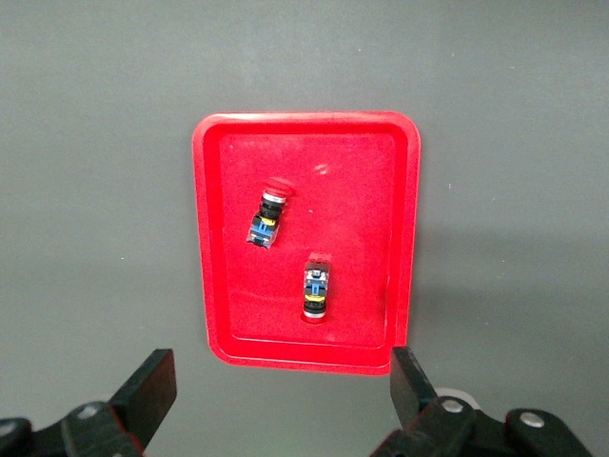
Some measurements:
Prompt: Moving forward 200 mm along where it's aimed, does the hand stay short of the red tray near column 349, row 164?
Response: Yes.

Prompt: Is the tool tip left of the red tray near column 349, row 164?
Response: Yes.

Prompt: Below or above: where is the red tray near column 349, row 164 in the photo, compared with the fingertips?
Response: Above.

